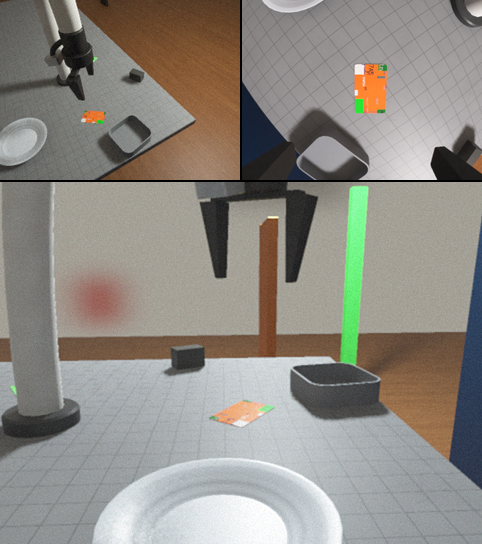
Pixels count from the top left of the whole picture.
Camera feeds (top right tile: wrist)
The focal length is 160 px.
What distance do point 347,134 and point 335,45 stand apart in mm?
162

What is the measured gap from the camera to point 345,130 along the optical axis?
0.29 meters

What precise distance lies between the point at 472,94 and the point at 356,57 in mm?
246

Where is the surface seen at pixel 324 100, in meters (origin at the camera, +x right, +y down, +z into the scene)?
(-0.067, 0.018, 0.276)

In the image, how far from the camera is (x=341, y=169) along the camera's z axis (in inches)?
12.12

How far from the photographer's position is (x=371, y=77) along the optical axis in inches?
10.48

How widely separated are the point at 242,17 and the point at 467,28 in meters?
0.45

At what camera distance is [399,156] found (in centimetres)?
30.3

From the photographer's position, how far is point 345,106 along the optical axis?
279 millimetres

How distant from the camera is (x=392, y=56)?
0.849 feet

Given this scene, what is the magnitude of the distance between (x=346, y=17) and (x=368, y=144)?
234 mm

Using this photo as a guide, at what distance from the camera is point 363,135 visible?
29.1cm

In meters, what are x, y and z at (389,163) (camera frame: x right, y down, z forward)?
(0.058, 0.154, 0.307)

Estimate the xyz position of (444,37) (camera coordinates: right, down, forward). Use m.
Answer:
(0.149, -0.095, 0.249)

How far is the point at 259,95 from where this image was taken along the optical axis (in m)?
0.28

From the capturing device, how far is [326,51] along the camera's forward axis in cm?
25.7
